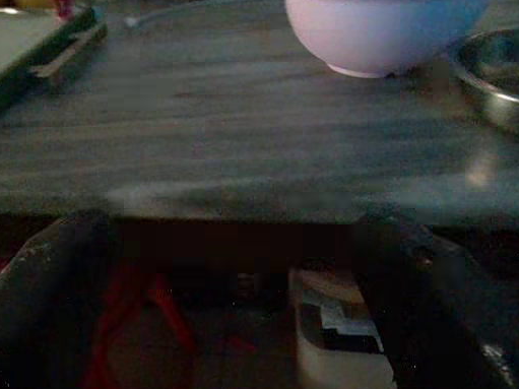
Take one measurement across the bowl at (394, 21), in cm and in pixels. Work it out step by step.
Actual size ≈ 10.7 cm
Edges: (289, 21), (475, 21)
Size in the image = 475 - 289 = 186 px
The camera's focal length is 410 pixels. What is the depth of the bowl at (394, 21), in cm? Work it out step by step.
Distance from the camera = focal length · actual size / size in the image = 410 · 10.7 / 186 = 23.6 cm
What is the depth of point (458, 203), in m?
0.175
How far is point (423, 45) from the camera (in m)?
0.240
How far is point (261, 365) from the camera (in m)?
0.863
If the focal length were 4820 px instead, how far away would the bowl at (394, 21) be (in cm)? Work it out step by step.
Distance from the camera = focal length · actual size / size in the image = 4820 · 10.7 / 186 = 277.3 cm
